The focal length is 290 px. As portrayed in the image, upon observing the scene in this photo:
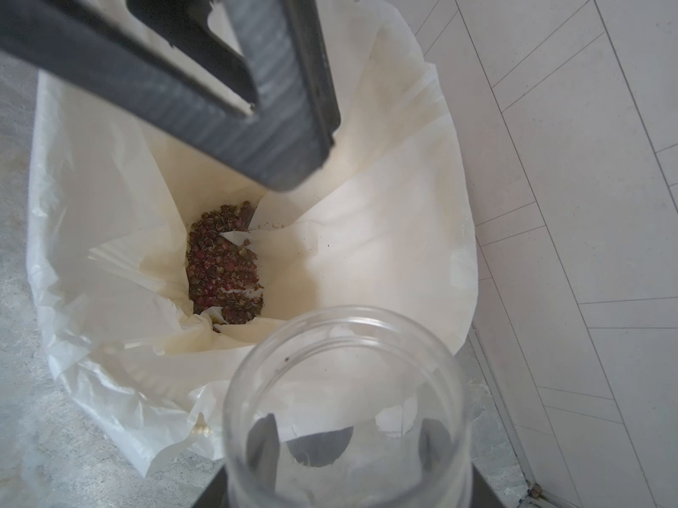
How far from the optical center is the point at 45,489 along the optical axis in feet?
1.033

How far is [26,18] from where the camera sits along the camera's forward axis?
56mm

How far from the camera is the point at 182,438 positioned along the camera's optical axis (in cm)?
13.8

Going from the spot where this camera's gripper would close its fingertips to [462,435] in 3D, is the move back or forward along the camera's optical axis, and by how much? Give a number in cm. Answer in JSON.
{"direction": "back", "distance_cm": 1.8}

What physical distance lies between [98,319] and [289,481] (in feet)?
0.372

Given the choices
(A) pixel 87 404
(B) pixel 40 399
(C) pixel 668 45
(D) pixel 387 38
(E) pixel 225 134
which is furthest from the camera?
(B) pixel 40 399

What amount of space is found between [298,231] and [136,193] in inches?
7.11

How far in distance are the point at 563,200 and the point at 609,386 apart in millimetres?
280

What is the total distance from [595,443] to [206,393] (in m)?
0.644

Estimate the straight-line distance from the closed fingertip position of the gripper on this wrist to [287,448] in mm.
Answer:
22

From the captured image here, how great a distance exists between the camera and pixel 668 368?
347 mm

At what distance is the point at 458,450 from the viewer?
0.237ft

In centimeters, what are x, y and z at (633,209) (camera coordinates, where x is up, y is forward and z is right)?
(4.9, 33.1, 35.1)

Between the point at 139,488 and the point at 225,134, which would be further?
the point at 139,488

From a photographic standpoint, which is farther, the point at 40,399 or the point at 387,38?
the point at 40,399

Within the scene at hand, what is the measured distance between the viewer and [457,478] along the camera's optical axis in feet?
0.212

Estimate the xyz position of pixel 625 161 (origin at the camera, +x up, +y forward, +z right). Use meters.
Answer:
(0.100, 0.325, 0.332)

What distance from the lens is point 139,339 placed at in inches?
6.03

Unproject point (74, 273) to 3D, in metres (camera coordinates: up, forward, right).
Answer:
(-0.008, 0.130, -0.117)

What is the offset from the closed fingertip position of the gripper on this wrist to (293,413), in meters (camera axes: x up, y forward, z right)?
(0.004, 0.005, -0.020)

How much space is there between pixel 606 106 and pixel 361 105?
0.968 feet

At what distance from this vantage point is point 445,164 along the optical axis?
22.1 cm

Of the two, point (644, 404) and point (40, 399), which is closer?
point (40, 399)

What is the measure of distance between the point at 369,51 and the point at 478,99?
0.300 metres

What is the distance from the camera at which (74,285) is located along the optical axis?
0.419ft

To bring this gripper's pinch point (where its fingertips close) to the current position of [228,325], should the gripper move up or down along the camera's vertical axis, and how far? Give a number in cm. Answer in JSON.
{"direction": "down", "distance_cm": 3.0}

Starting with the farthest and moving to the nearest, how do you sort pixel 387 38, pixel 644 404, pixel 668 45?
pixel 644 404 > pixel 668 45 > pixel 387 38
